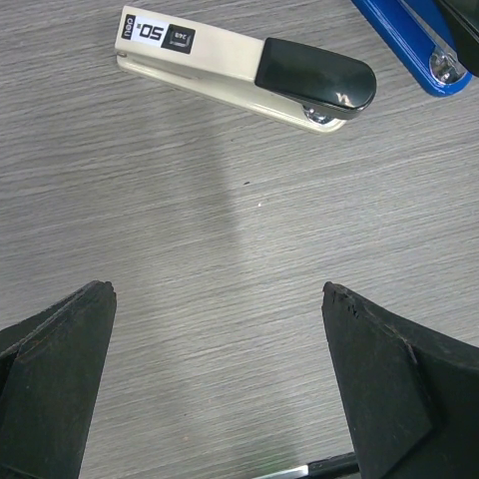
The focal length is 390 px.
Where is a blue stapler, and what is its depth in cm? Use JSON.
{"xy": [449, 42], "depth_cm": 21.9}
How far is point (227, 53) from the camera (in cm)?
20.7
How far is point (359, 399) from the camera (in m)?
0.11
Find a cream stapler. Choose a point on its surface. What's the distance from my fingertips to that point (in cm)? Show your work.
Where the fingertips would meet: at (216, 289), depth ≈ 14.9 cm
Cream stapler: at (311, 89), depth ≈ 20.4 cm
Ahead = object depth − fingertip depth = 20.4 − 14.9 = 5.5 cm
Right of the fingertips ≈ 4.8 cm
Down from the fingertips ≈ -9.8 cm
Distance = √(ahead² + right² + down²) = √(5.5² + 4.8² + (-9.8)²) = 12.2 cm
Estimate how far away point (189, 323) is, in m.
0.28
